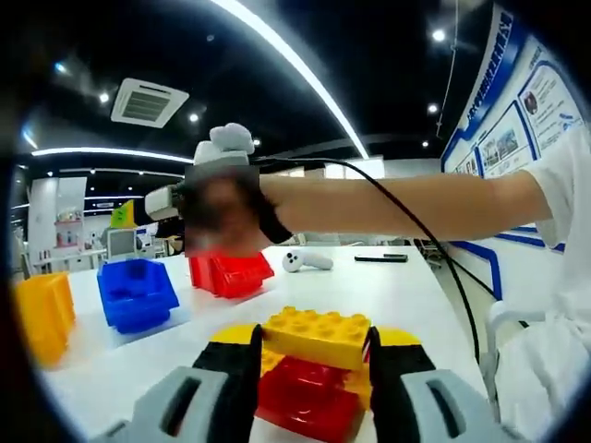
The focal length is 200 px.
> Looking at this photo, what's the depth of point (223, 92), in m?
1.93 m.
> please estimate depth for the yellow block at pixel (317, 336)
Answer in m.
0.10 m.
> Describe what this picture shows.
A gripper holds red and yellow toy bricks over a white table with colored plastic bins, while a person's arm reaches across an office-like room.
> If I'm looking through this camera, how far away is the point at pixel (397, 286), in m?
0.33 m.
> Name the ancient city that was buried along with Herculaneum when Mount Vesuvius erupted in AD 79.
Pompeii
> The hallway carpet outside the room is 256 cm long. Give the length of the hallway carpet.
The hallway carpet is 256 cm long.
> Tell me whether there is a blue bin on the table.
Yes, there is.
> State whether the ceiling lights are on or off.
On
